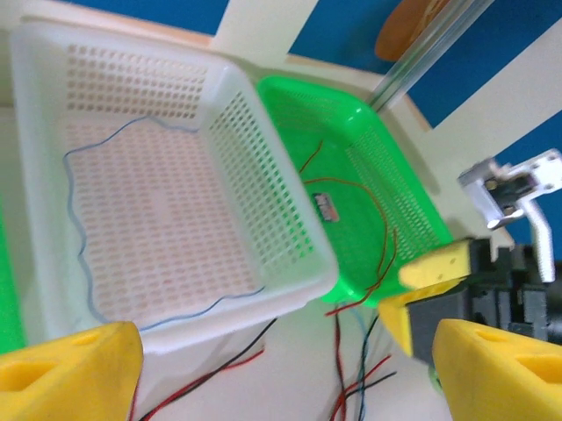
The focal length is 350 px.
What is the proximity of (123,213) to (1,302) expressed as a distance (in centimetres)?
17.9

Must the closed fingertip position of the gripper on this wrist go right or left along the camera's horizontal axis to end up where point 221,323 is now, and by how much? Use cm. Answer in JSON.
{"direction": "left", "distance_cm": 4.9}

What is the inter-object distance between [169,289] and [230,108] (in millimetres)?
260

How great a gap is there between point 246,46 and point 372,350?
1.505ft

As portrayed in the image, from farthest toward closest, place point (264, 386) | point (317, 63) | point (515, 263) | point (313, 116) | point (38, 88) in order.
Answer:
1. point (313, 116)
2. point (317, 63)
3. point (264, 386)
4. point (38, 88)
5. point (515, 263)

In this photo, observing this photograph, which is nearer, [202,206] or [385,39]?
[202,206]

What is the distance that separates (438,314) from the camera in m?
0.21

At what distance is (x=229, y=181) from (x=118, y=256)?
177mm

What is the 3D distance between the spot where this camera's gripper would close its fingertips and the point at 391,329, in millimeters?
166

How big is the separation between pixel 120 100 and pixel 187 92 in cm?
8.7

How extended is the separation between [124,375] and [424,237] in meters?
0.54

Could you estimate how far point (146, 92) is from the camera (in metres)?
0.45

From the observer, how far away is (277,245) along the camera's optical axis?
417 millimetres

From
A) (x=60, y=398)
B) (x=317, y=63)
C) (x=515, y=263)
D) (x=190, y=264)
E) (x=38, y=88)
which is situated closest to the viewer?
(x=60, y=398)

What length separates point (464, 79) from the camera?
607mm

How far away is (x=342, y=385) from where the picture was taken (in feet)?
1.34

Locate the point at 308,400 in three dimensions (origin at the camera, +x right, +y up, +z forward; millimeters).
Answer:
(30, -213, 383)

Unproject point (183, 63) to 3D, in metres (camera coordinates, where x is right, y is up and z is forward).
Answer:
(-0.127, 0.190, 0.446)

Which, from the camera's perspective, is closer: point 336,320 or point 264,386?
point 264,386

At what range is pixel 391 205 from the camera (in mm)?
598

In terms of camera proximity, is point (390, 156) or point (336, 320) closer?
point (336, 320)

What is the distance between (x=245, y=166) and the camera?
0.46 m

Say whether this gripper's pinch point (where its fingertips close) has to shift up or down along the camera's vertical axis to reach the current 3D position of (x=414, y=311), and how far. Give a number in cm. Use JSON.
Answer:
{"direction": "down", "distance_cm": 2.9}

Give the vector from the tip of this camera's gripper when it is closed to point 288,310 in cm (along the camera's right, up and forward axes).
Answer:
(0.5, -5.6, 21.8)

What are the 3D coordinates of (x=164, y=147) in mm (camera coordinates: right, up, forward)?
(-159, 85, 468)

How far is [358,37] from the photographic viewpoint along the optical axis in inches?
22.23

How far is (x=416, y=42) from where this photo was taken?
63.1 cm
